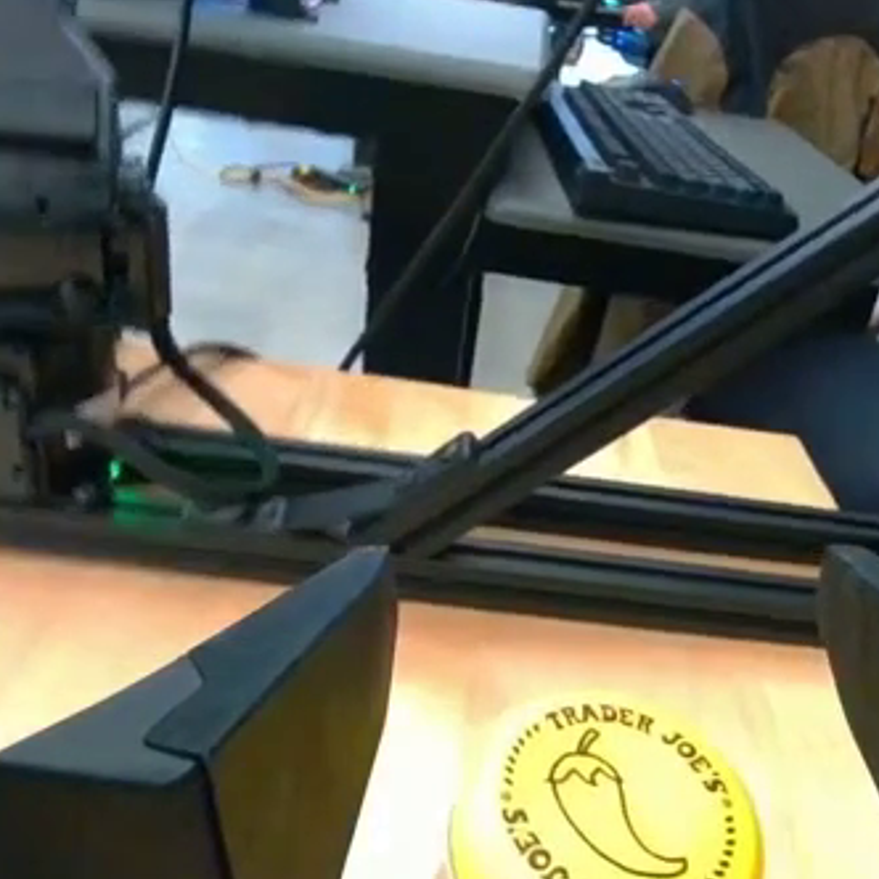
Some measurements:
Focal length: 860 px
| hand move to the jar at column 610, row 816 | 0.1 inches to the right, 1.6 inches down, 0.2 inches forward |
